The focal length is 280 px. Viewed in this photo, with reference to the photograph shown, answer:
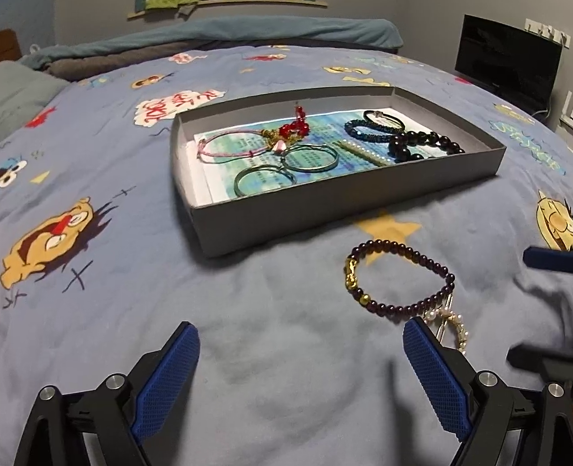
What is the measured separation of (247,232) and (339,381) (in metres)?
0.091

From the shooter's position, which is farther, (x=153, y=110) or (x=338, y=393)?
(x=153, y=110)

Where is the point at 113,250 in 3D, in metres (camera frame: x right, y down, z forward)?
(-0.110, 0.010, 0.150)

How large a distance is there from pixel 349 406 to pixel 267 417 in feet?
0.127

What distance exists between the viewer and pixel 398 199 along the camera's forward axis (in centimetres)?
18.6

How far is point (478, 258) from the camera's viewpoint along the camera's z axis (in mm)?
164

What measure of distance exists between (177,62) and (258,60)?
0.257 metres

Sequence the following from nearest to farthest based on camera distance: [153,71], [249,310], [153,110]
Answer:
[249,310] < [153,110] < [153,71]

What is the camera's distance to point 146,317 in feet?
0.394

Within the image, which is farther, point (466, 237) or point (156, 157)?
point (156, 157)

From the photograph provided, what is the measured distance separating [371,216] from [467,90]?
754mm

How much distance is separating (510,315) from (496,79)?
172.1cm

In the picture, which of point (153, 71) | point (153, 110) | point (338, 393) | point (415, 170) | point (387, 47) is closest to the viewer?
point (338, 393)

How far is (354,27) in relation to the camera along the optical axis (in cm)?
101.8

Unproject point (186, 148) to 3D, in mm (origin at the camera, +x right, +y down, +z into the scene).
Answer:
(-102, -87, 260)

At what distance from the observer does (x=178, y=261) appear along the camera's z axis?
0.149 meters

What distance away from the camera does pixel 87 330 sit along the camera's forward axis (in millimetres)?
108

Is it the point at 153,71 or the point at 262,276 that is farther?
the point at 153,71

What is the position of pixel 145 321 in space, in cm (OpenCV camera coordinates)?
(-7.0, 4.2, 11.8)

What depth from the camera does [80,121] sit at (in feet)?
1.180

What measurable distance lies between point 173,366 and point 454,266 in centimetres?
17.4

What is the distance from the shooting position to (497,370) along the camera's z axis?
11.7 centimetres

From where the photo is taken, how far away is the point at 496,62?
1023 mm
